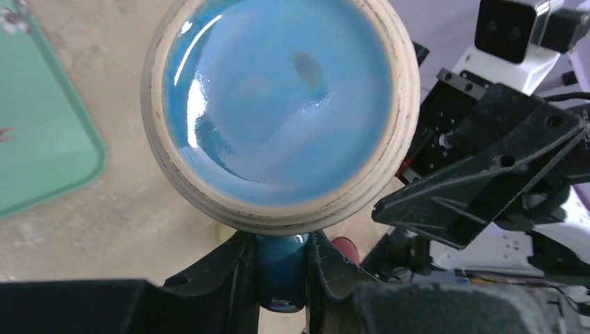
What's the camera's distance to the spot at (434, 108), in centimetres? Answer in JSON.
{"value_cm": 24.6}
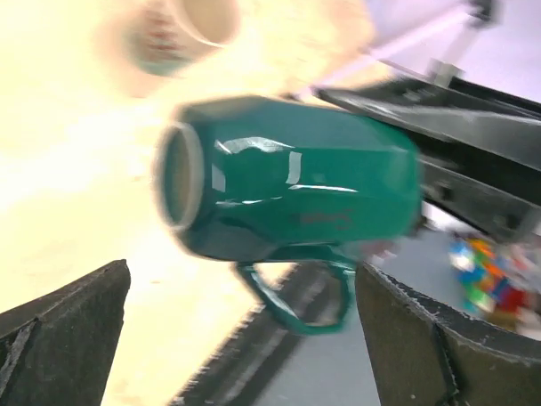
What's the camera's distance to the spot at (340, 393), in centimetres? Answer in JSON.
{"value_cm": 69.1}
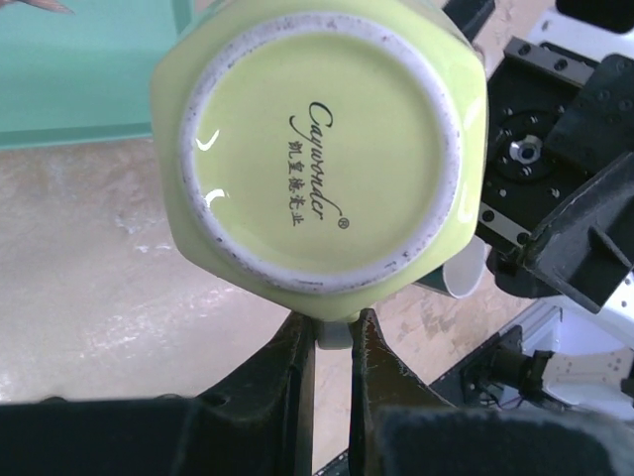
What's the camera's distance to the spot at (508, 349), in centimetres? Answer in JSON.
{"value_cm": 74.1}
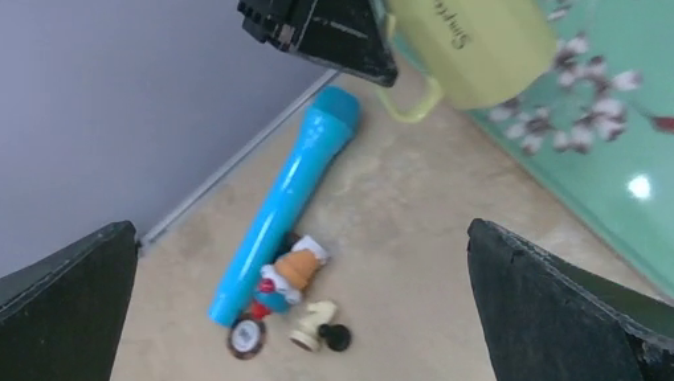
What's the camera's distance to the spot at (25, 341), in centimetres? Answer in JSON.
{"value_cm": 8.9}
